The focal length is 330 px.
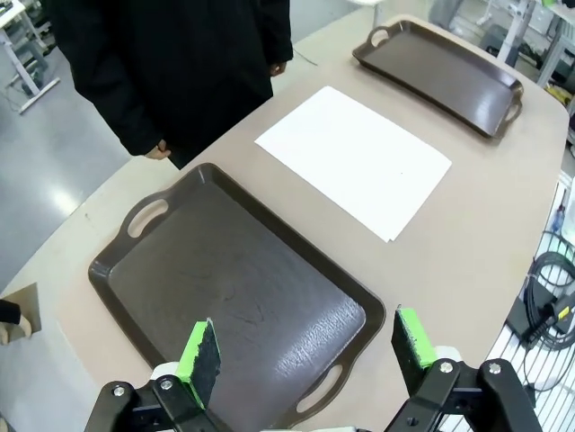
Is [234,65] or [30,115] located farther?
[30,115]

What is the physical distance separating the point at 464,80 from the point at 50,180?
226.7 centimetres

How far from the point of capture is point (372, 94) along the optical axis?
2.094ft

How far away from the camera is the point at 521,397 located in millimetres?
66

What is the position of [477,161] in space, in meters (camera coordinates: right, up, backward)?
(0.373, 0.112, -0.551)

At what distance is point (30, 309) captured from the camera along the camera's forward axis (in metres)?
1.35

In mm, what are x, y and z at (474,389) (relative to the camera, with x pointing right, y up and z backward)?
(60, -54, -81)

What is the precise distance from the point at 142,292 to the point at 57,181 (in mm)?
1810

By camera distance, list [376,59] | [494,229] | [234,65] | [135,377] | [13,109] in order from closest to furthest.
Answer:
[135,377], [494,229], [234,65], [376,59], [13,109]

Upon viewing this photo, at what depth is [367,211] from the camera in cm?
51.3

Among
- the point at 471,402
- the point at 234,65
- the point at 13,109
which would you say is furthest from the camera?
the point at 13,109

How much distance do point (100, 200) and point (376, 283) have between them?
165.9cm

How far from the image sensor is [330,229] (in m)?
0.50

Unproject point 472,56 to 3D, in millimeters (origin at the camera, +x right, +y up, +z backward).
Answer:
(485, 422, -672)

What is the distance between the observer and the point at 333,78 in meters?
0.66

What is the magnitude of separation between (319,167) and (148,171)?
1389 mm

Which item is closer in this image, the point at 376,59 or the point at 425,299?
the point at 425,299

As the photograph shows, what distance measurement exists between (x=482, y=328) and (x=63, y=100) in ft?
9.85

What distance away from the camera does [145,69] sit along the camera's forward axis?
526 mm

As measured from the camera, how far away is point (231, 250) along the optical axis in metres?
0.49

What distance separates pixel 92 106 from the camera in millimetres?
2041

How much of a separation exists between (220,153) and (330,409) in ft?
1.51

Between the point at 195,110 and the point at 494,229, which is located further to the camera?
the point at 195,110
